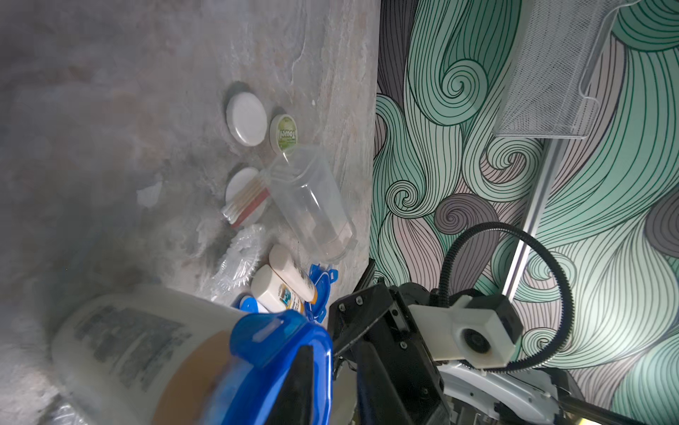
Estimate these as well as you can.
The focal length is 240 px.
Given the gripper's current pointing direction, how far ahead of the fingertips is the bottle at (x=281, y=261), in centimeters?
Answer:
18.2 cm
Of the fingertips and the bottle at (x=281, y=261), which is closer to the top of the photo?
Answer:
The bottle at (x=281, y=261)
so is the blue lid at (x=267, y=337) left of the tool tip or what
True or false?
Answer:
True
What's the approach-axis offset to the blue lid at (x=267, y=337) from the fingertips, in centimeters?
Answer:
0.7 cm
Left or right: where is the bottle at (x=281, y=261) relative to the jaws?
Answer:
Left
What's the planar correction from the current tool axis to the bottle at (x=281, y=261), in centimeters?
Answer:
Left: 6.7 cm, then down: 9.6 cm
